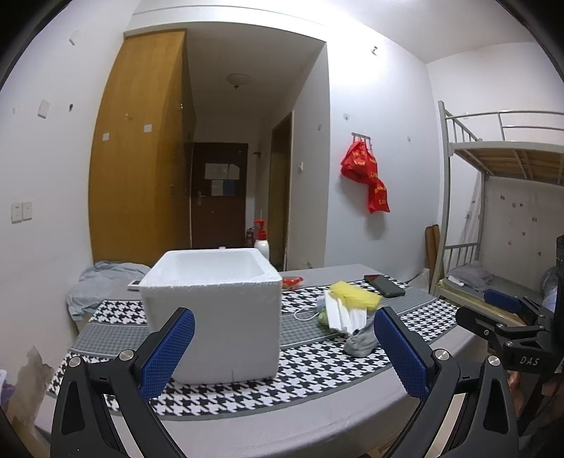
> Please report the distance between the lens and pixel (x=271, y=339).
26.9 cm
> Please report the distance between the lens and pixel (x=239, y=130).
368.8 cm
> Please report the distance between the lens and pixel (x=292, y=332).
41.5 cm
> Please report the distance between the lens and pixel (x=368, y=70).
148.1 cm
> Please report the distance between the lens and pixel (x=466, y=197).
173.2 cm
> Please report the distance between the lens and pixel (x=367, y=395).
24.1 cm
